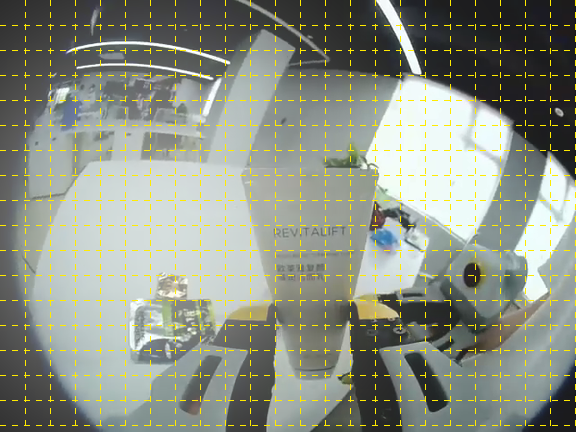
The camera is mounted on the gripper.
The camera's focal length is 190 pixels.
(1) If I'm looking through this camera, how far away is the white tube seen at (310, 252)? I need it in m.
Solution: 0.08
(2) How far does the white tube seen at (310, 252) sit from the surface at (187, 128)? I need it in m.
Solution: 3.06
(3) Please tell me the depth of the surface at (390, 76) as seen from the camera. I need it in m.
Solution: 1.90
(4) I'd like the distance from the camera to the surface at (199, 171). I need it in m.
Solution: 0.84
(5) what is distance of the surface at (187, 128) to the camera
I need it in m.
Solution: 2.16
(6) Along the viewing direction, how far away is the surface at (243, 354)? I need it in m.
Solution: 0.06
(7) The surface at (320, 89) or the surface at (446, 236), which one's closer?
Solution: surface at (446, 236)
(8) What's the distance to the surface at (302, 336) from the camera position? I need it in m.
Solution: 0.11
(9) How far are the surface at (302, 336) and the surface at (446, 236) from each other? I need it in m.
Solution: 2.32
